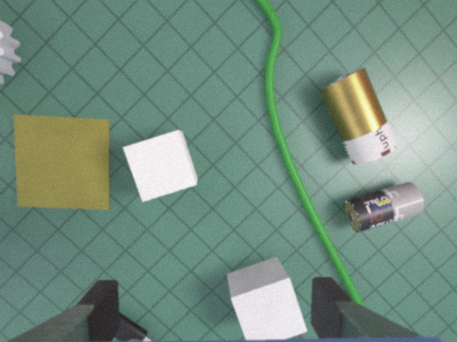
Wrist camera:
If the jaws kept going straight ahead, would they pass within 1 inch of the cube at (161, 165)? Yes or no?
no
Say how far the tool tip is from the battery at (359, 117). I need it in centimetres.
17.0 centimetres
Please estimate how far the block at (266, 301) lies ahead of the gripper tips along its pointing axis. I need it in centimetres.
10.3 centimetres
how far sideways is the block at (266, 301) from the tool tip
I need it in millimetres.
right 36 millimetres
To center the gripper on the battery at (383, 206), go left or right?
right
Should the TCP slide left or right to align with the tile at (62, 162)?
left
